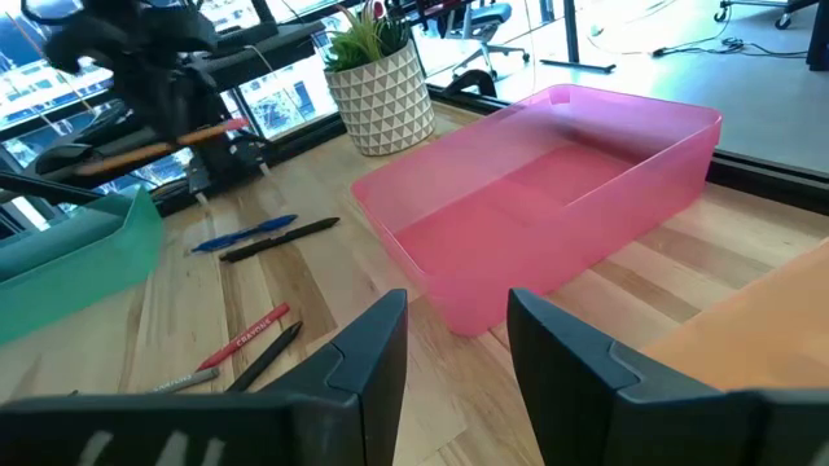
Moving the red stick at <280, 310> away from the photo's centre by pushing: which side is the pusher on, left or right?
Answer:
right
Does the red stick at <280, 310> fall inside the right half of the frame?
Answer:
no
